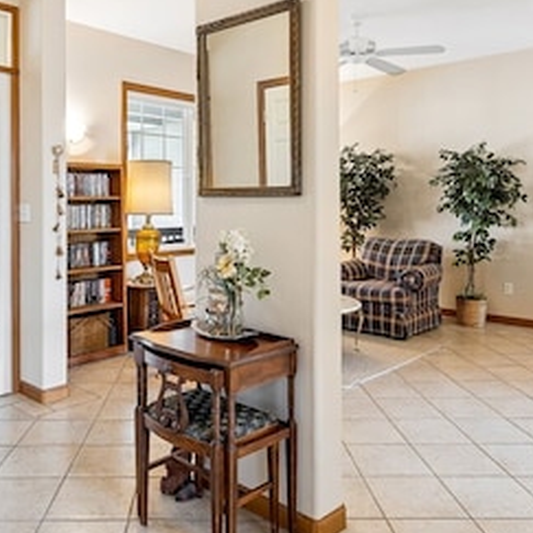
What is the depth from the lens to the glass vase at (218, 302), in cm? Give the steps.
Edges: (210, 268), (210, 336)
True size across the view: about 25.9 cm
Size in the image = 336 - 268 = 68 px
Focal length: about 590 px
Depth = focal length * true size / size in the image = 590 * 25.9 / 68 = 224.7 cm
